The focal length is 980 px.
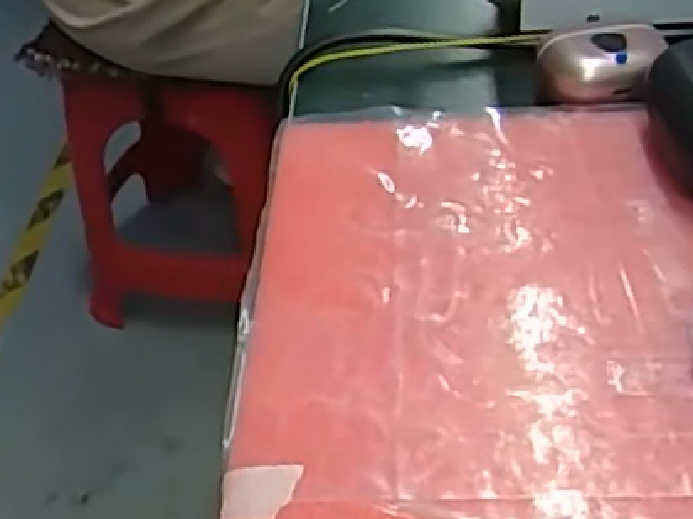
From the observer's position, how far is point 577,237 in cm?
35.8

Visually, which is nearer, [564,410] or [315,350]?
[564,410]

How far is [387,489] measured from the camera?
0.284 m

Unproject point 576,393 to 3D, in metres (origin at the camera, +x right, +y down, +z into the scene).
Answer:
(0.071, 0.042, 0.301)

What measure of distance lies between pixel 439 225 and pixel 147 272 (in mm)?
964

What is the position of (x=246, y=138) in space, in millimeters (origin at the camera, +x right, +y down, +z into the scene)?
(-114, -138, 1119)

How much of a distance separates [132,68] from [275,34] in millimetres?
184

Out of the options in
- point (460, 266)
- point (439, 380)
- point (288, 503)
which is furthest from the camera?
point (460, 266)

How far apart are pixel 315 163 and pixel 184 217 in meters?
1.089

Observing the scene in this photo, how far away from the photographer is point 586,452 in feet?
0.940

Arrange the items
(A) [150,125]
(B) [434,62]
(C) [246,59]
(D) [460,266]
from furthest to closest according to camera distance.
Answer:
(A) [150,125] → (C) [246,59] → (B) [434,62] → (D) [460,266]

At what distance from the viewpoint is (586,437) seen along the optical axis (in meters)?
0.290

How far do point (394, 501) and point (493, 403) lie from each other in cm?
4.6

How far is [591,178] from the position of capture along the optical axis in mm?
380

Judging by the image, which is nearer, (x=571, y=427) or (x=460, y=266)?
(x=571, y=427)

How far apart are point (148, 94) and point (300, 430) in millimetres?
877

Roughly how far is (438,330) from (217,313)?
98.2cm

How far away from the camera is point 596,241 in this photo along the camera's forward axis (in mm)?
354

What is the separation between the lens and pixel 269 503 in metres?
0.285

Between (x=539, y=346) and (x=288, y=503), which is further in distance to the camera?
(x=539, y=346)

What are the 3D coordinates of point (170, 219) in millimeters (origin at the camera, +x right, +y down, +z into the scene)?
(-265, -61, 1489)

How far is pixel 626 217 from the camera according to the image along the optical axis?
0.363m

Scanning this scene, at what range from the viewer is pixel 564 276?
1.110ft
